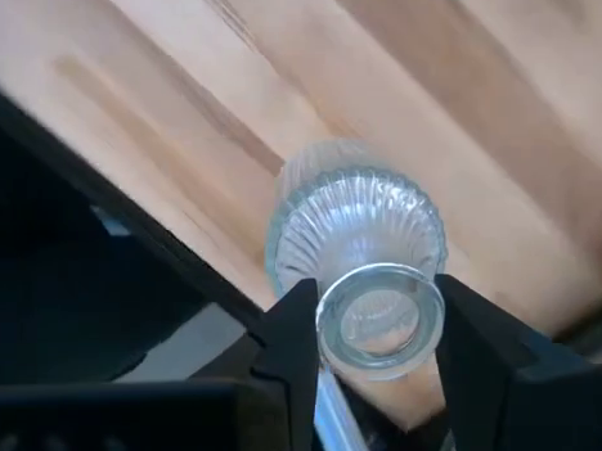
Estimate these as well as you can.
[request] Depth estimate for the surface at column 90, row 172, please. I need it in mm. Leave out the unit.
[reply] 293
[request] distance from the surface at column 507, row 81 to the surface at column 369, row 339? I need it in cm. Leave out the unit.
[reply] 18.8
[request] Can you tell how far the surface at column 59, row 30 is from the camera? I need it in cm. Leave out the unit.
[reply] 26.4
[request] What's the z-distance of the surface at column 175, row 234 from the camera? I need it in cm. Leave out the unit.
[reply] 30.0
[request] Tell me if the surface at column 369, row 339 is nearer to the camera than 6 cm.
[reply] nope
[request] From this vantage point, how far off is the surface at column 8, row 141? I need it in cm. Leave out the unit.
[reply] 31.5
